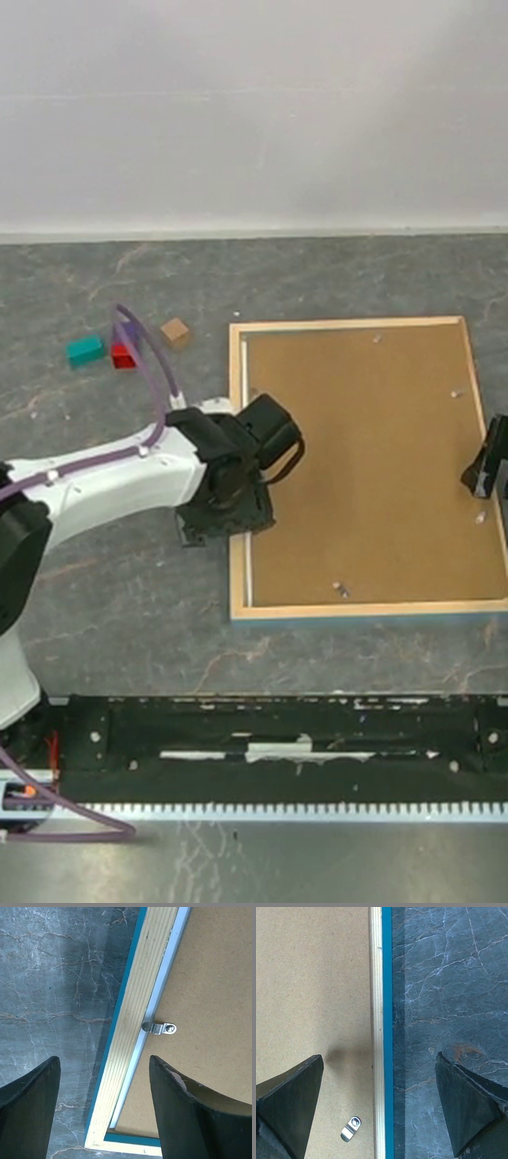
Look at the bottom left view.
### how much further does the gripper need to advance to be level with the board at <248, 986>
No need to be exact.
3 cm

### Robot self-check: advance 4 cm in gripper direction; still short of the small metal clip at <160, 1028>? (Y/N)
N

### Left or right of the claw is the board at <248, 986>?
Right

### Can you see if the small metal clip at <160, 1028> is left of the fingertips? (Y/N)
N

